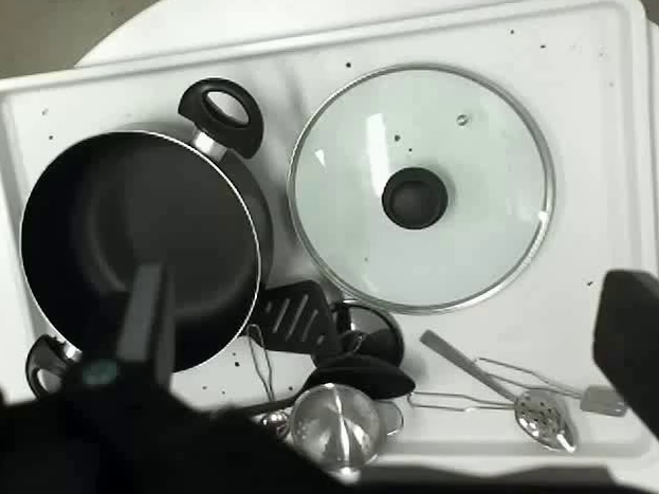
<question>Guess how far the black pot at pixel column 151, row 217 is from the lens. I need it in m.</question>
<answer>The black pot at pixel column 151, row 217 sits 0.830m from the camera.</answer>
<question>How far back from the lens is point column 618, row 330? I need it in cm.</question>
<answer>The estimated depth of point column 618, row 330 from the camera is 16.0cm.</answer>
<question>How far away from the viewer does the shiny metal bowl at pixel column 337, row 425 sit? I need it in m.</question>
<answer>The distance between the lens and the shiny metal bowl at pixel column 337, row 425 is 0.769m.</answer>
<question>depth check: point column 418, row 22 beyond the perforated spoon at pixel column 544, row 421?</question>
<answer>No.</answer>
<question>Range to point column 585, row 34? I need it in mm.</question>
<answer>Relative to the camera, point column 585, row 34 sits at a depth of 695mm.</answer>
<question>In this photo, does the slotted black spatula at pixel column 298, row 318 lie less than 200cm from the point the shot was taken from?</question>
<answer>Yes.</answer>
